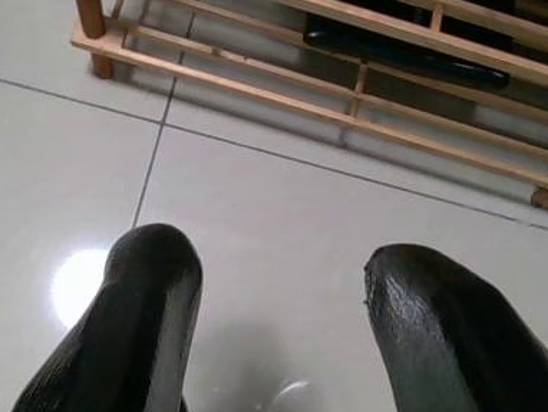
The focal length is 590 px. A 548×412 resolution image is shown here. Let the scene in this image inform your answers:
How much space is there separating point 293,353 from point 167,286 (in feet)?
2.043

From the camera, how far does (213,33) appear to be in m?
0.707

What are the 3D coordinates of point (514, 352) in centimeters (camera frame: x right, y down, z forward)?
(2.7, 1.7, 6.8)

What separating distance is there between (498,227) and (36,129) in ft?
1.865

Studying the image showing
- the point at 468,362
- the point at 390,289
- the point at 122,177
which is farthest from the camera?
the point at 122,177

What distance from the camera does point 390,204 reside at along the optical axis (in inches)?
28.10

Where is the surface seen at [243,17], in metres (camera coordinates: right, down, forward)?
(-0.038, -0.228, 0.707)

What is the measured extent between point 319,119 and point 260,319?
0.249 m

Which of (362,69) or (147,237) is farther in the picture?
(362,69)

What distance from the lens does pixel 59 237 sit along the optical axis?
0.640m

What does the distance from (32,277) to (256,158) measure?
0.942 ft

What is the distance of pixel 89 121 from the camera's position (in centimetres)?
66.0

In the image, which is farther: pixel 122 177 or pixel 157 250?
pixel 122 177

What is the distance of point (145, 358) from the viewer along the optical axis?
0.065 m

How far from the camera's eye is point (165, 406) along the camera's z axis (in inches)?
2.85

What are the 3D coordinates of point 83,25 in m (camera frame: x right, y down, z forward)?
(-0.208, -0.198, 0.625)

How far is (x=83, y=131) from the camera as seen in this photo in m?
0.657

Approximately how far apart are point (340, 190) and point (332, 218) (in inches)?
1.42

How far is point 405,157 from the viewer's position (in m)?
0.727

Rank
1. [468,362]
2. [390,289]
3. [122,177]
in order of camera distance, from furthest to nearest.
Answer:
[122,177]
[390,289]
[468,362]

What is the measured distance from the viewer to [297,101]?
700mm

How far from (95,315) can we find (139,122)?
0.624 m
